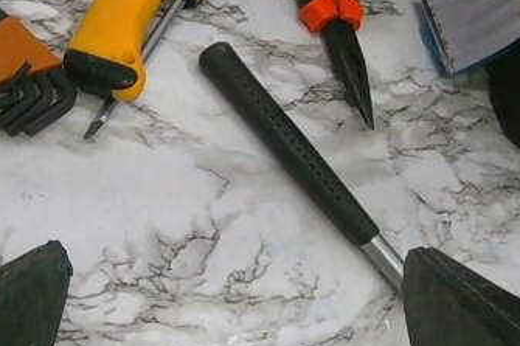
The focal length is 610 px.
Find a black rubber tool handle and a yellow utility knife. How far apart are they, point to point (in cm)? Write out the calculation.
Black rubber tool handle: at (222, 67), depth ≈ 30.7 cm
Yellow utility knife: at (106, 47), depth ≈ 27.0 cm
Difference in the image plane ≈ 4.9 cm
Depth difference = 30.7 - 27.0 = 3.7 cm
Straight-line distance = √(difference in the image plane² + depth difference²) = √(4.9² + 3.7²) = 6.1 cm
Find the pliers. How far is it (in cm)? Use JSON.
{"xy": [329, 13], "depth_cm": 35.0}
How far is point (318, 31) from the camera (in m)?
0.361
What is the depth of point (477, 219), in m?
0.366
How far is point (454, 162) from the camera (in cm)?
37.5
